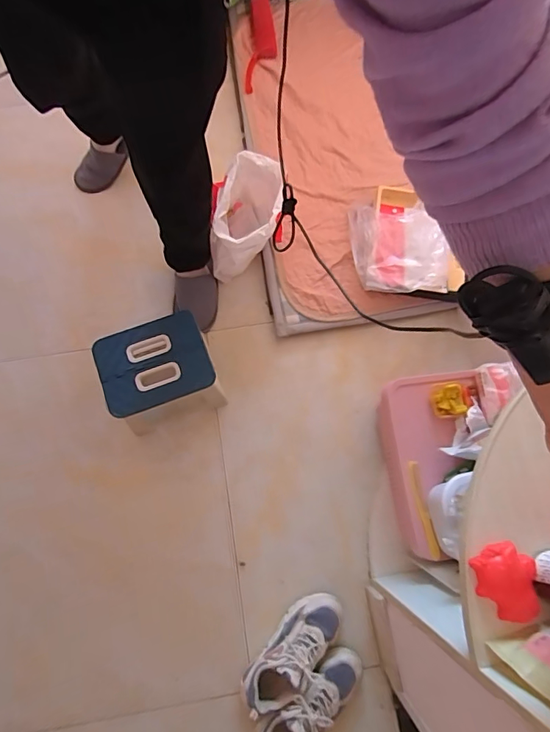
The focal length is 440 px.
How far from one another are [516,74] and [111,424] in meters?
1.057

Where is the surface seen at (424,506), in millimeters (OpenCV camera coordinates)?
(299, 282, 881)

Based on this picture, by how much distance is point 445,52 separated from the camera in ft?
0.645

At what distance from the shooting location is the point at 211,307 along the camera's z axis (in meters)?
1.175

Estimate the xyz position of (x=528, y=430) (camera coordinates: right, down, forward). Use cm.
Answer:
(31.9, 8.2, 55.4)

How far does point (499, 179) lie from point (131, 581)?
3.541ft

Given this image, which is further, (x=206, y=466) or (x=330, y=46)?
(x=330, y=46)

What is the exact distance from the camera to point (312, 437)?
109.5 cm

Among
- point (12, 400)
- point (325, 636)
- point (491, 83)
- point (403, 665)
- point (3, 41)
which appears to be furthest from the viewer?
point (12, 400)

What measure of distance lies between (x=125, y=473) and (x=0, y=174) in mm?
996

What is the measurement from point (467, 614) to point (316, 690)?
539mm

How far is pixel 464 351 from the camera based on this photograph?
46.50 inches

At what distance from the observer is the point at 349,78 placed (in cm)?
141.6

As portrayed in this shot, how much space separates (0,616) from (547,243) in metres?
1.279

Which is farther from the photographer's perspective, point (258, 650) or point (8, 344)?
point (8, 344)

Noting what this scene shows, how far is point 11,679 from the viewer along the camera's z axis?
3.213 ft

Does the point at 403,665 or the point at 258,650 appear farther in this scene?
the point at 258,650

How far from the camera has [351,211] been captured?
4.002 ft

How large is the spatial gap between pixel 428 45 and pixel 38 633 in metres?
1.277

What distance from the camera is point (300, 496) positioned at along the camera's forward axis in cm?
105.3

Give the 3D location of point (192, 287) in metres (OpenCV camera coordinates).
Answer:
(-0.217, -0.206, 1.157)

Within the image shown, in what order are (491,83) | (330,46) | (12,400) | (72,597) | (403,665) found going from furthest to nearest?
(330,46) → (12,400) → (72,597) → (403,665) → (491,83)

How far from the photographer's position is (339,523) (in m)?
1.032
